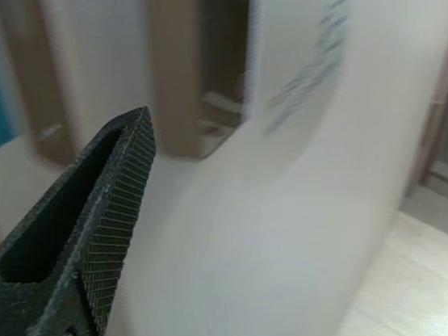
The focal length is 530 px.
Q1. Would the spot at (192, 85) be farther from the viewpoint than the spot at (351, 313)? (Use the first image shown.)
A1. nope

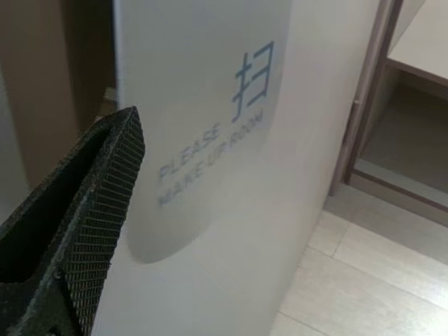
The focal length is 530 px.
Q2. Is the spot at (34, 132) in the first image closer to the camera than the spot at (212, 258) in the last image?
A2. yep

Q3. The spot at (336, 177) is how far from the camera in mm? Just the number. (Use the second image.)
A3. 1255

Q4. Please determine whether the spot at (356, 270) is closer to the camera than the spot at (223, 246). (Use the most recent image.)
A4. nope

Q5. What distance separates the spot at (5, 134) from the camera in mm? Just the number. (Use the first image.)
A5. 215

